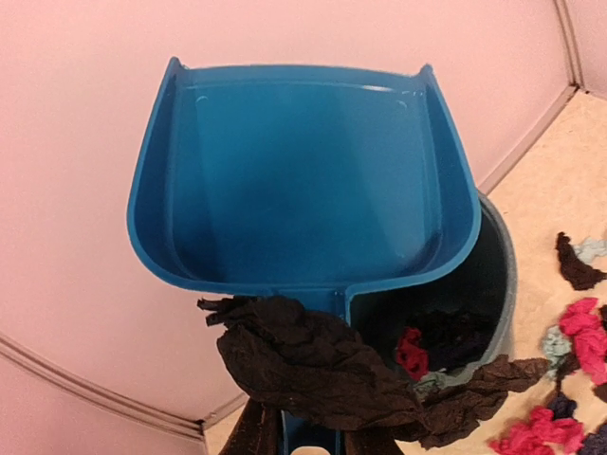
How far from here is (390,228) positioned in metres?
0.120

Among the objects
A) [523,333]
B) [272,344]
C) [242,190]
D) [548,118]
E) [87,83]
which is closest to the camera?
[272,344]

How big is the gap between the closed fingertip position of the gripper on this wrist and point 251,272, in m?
0.045

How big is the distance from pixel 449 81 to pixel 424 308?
1.151 ft

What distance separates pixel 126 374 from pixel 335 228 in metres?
0.585

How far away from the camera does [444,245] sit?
0.370ft

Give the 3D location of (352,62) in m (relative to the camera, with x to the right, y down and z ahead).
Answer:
(0.063, -0.218, 0.402)

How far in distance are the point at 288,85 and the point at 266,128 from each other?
0.076 feet

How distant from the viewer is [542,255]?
1.375ft

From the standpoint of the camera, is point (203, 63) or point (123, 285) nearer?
point (203, 63)

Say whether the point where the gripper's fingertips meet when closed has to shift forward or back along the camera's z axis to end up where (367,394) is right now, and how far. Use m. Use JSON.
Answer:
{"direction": "back", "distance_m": 0.025}

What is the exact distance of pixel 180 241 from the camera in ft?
0.381

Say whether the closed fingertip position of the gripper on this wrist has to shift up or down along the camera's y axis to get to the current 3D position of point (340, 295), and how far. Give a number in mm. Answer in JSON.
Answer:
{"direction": "up", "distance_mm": 33}

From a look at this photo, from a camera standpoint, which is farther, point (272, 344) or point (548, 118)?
point (548, 118)

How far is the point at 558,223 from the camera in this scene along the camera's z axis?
42.8cm

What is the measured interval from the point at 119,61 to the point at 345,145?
33.0 cm

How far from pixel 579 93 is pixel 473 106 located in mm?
327

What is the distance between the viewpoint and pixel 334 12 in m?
0.362

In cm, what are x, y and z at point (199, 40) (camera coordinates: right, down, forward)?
(-12.0, -21.5, 33.1)

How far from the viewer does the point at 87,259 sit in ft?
1.310

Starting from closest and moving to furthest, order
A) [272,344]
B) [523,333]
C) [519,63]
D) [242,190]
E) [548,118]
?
[272,344], [242,190], [523,333], [519,63], [548,118]

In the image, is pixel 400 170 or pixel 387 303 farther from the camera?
pixel 387 303

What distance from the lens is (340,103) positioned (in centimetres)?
13.2

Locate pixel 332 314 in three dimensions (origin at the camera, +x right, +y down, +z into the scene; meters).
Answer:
(0.007, 0.022, 0.084)

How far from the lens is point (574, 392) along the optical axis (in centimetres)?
28.3

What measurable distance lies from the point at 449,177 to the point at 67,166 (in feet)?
1.361

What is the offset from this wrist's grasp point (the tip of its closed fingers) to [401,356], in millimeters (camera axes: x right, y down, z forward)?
(135, 131, 341)
